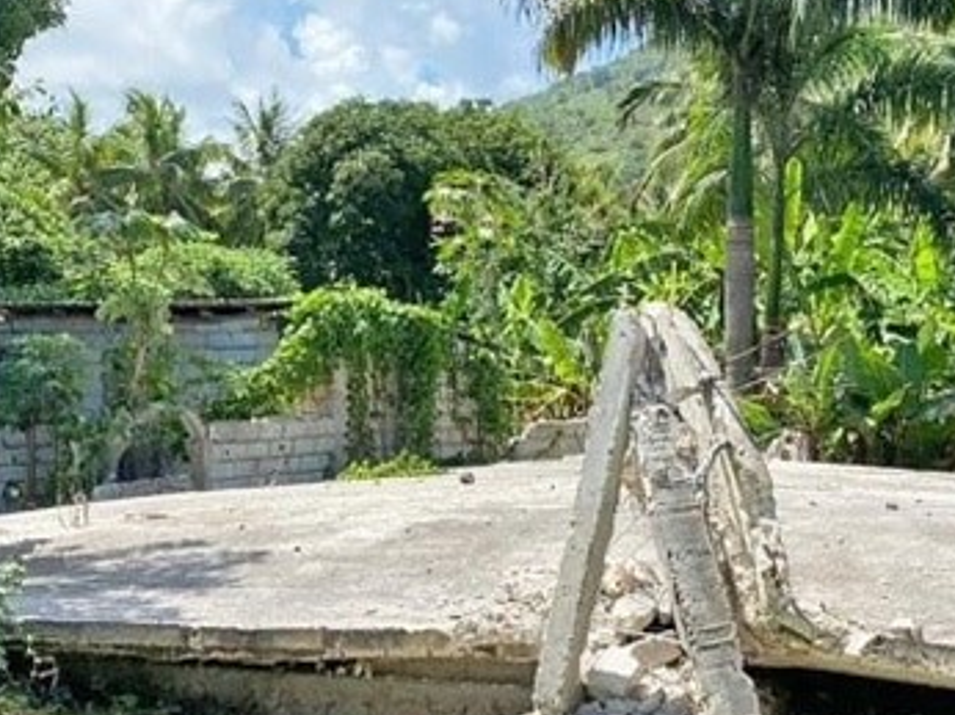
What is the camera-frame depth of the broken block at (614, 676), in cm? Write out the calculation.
Edge pixels: (583, 673), (645, 673)
Physical size across the view ≈ 23.7 cm
Size in the image = 645 − 583 = 62 px
Focal length ≈ 1480 px
Distance = focal length × physical size ÷ size in the image = 1480 × 23.7 ÷ 62 = 565.7 cm
